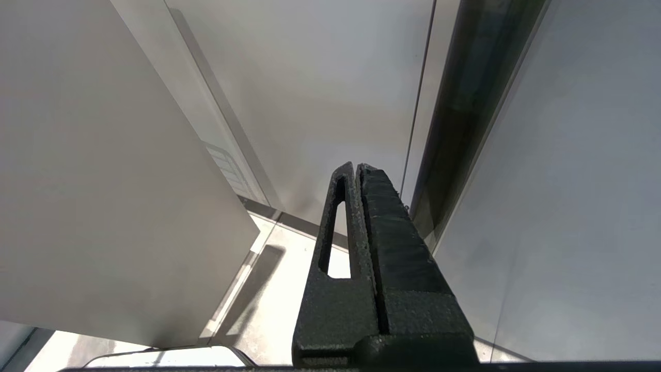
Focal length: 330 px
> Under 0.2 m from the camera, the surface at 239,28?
no
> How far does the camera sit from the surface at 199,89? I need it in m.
approximately 0.509 m
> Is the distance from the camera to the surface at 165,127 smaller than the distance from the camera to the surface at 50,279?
no
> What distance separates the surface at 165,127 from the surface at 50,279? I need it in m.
approximately 0.214 m
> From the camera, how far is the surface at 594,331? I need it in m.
approximately 0.424 m
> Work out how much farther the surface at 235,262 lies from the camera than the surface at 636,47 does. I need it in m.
approximately 0.581 m
